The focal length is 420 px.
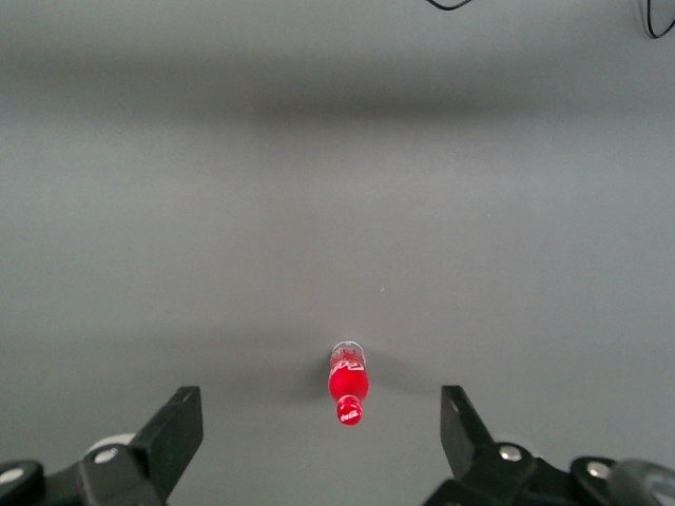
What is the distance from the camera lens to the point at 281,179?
618mm

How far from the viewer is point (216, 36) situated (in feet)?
1.946

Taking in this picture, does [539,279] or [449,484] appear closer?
[449,484]

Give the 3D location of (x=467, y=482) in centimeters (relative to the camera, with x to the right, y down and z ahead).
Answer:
(2.6, 4.9, 8.9)

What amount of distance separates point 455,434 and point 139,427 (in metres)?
0.704

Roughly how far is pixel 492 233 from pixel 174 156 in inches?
18.93

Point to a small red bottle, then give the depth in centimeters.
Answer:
(349,381), 55.1 centimeters

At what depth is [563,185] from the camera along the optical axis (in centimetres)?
61.4

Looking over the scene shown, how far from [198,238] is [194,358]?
18.6 centimetres

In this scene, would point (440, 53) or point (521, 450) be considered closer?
point (521, 450)

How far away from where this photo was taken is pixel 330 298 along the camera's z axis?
0.636 m

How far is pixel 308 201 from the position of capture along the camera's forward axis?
0.621 m

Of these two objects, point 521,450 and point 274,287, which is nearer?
point 521,450

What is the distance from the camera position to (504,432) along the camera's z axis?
0.679 metres

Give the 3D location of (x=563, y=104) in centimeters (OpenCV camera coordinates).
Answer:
(31.5, -20.9, 60.5)

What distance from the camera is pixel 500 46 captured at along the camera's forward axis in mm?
596

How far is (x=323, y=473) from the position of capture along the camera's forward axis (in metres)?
0.670

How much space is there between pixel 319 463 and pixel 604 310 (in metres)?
0.500
